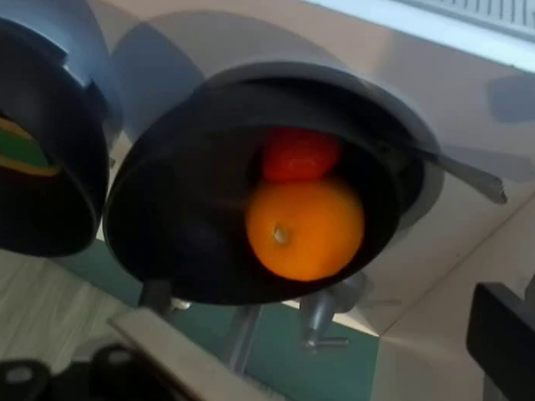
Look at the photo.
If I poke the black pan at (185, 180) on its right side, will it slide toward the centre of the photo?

No.

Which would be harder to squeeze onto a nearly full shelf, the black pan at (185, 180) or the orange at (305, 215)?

The black pan.

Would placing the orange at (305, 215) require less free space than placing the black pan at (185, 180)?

Yes.

